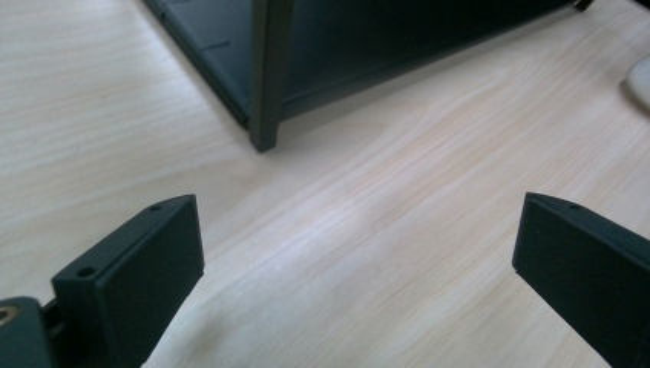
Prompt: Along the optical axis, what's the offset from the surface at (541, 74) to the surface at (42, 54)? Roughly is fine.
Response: approx. -83 millimetres

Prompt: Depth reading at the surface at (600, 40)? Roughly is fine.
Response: approx. 307 millimetres

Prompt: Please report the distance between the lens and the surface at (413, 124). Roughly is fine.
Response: approx. 201 millimetres

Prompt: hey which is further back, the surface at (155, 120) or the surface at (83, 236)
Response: the surface at (155, 120)

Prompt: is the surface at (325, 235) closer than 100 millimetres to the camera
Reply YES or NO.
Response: NO

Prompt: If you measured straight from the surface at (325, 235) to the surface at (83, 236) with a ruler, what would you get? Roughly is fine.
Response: approx. 98 millimetres

